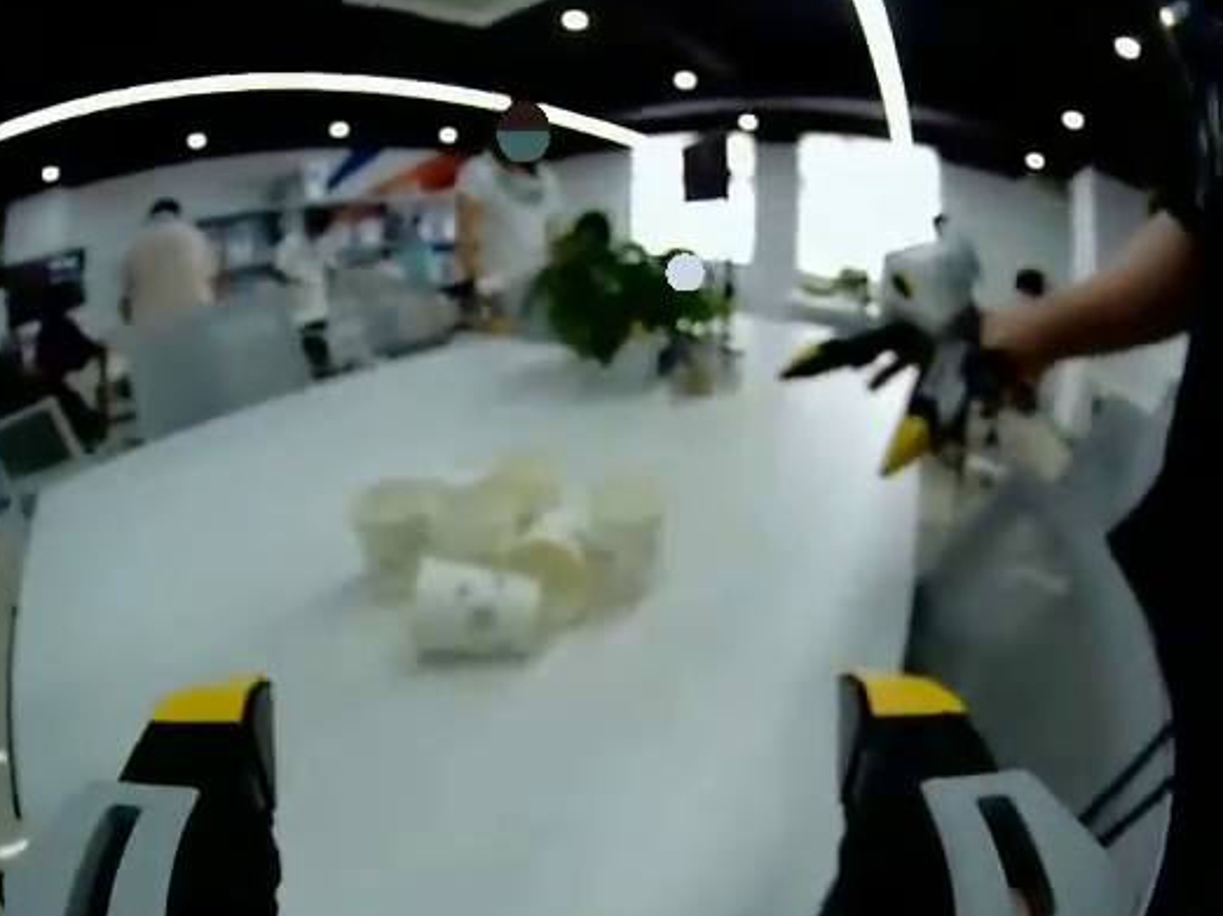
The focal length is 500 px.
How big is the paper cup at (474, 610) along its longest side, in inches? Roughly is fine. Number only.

3

